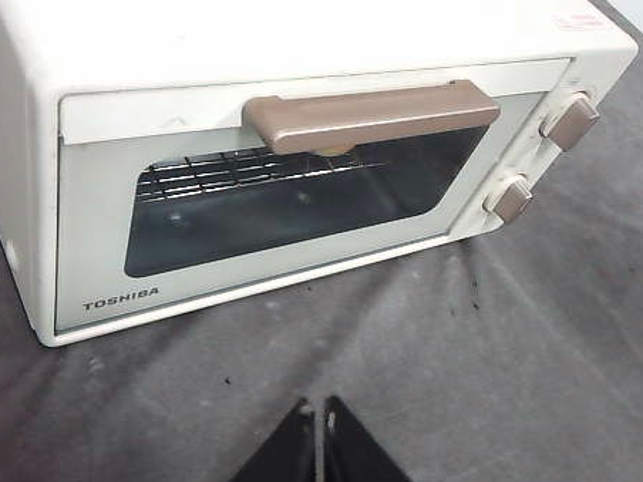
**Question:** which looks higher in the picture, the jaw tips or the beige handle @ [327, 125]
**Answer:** In the picture, the beige handle @ [327, 125] appears higher than the jaw tips.

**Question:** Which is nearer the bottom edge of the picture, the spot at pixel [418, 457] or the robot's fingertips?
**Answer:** The spot at pixel [418, 457] is closer to the bottom edge than the robot's fingertips.

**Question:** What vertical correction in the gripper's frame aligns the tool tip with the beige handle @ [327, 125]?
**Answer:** Go 0.030 meters up.

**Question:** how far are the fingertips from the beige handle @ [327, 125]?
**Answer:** Close to 0.166 meters.

